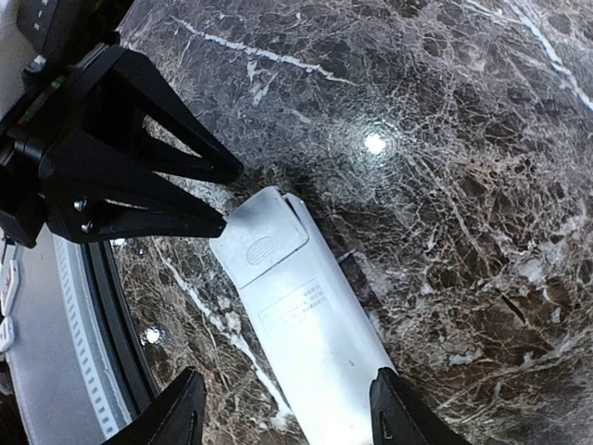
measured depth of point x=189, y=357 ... 19.8 cm
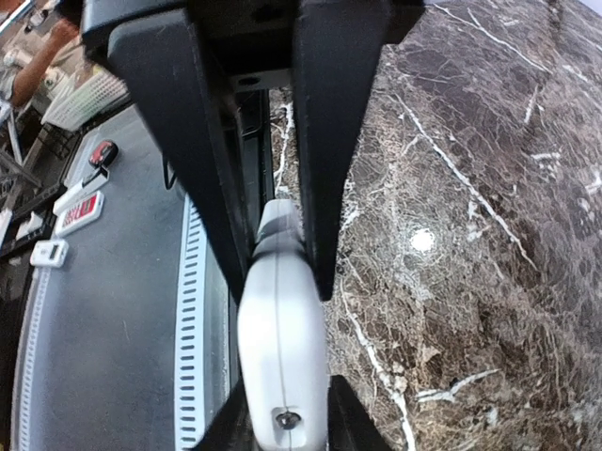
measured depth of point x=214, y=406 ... 8.1 cm
